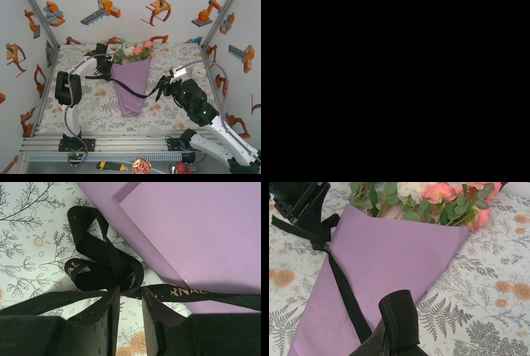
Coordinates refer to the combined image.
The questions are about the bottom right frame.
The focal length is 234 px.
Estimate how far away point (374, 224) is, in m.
0.520
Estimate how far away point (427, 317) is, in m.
0.452
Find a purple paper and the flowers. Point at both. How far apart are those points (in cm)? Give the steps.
Purple paper: at (399, 252), depth ≈ 49.1 cm
Flowers: at (431, 190), depth ≈ 53.1 cm
Gap in the image plane ≈ 16.8 cm
Depth gap = 53.1 − 49.1 = 4.0 cm
Straight-line distance = √(gap in the image plane² + depth gap²) = √(16.8² + 4.0²) = 17.3 cm
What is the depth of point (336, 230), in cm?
52.1
